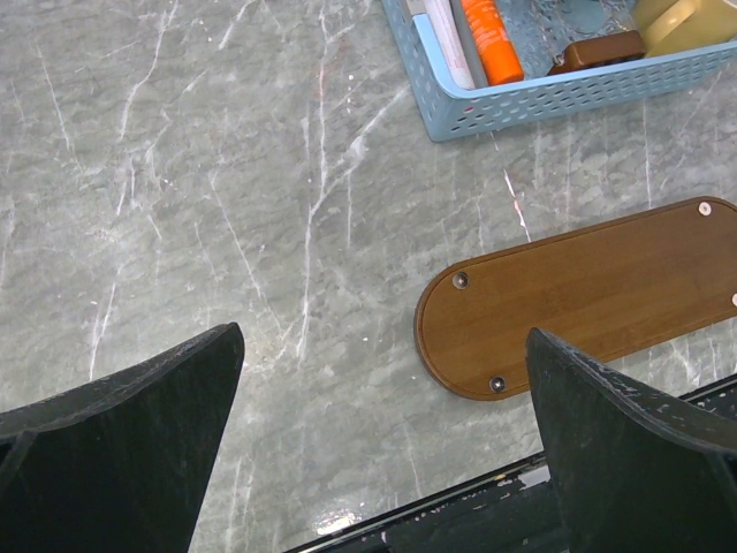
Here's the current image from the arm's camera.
**Question:** To get my fingers lined up with the orange tube, which way and how far do I move sideways? Give it in meters. Answer in JSON. Positive means right.
**Answer:** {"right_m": 0.078}

**Question:** To get my fingers lined up with the yellow mug, which way and how far do I move sideways? Give it in meters. Answer in JSON. Use signs: + is right.
**Answer:** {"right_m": 0.205}

**Question:** To get my fingers lined up with the light-blue basket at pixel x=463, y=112, which way and how far do I move sideways? Give it in meters. Answer in JSON. Positive means right.
**Answer:** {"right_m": 0.047}

**Question:** Approach-axis distance from fingertips to the yellow mug, please. Give it in meters. Answer in JSON.
**Answer:** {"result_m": 0.291}

